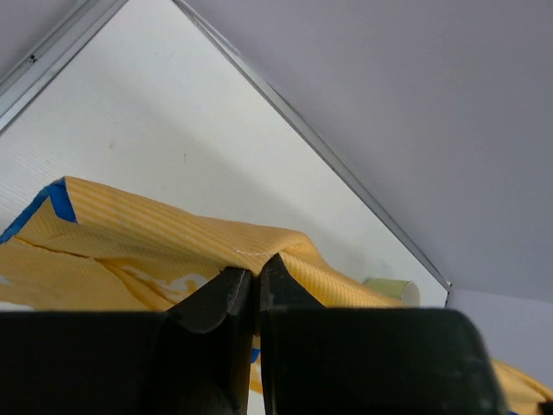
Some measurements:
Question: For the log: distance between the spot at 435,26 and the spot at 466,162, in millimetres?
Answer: 264 mm

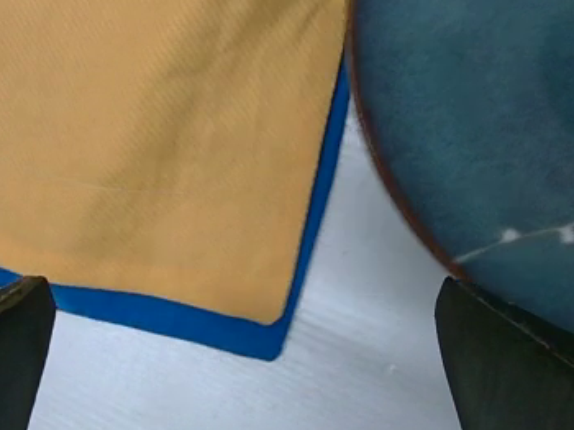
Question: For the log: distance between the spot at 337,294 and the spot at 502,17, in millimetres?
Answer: 114 mm

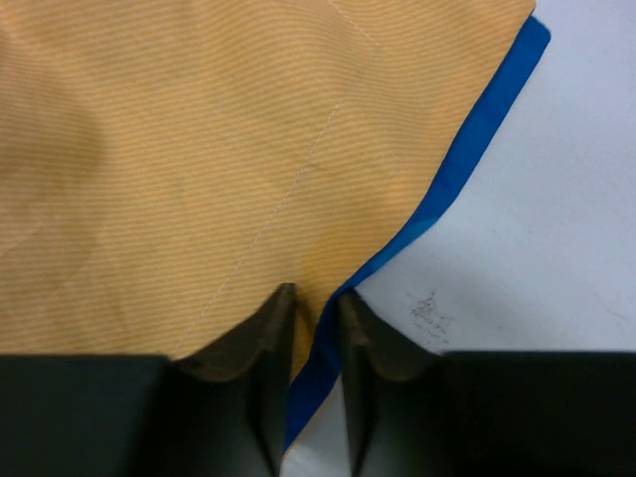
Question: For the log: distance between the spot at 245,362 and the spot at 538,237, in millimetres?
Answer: 123 mm

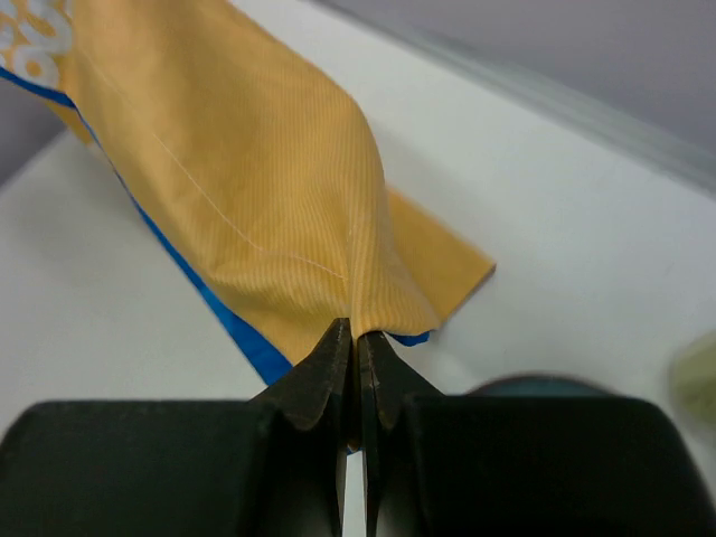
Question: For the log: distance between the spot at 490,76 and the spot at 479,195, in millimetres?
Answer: 146 mm

